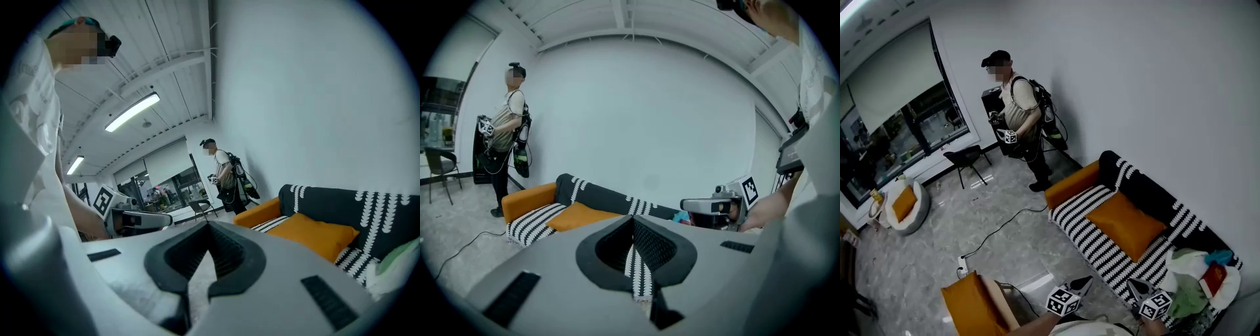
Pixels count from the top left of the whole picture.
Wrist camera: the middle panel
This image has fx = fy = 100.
In camera coordinates, the spot at pixel <562, 101> has a depth of 985 millimeters.
The spot at pixel <581, 96> is at a depth of 971 millimeters.
Looking through the camera, the spot at pixel <627, 116> is about 962 millimeters away.
